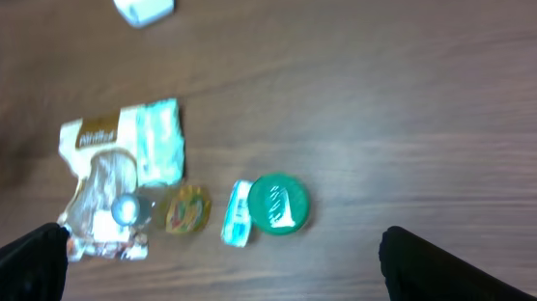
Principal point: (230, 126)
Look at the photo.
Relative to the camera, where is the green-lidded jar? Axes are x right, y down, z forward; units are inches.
(2.0, 3.2, 12.9)
